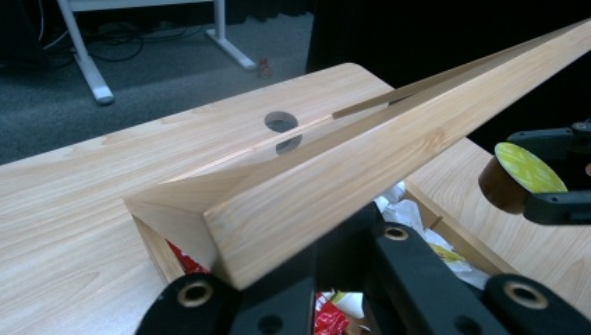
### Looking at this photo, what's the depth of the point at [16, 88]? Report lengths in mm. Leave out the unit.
1322

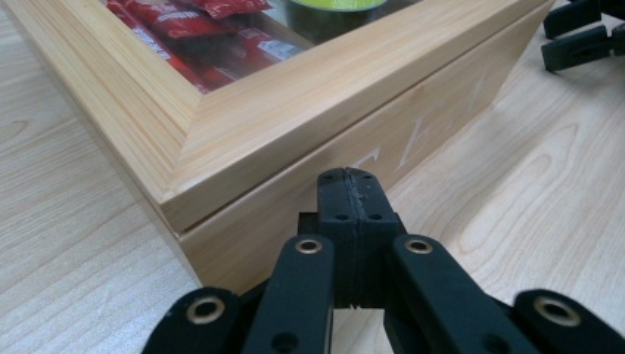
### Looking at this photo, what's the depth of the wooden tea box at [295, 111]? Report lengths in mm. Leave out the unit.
80

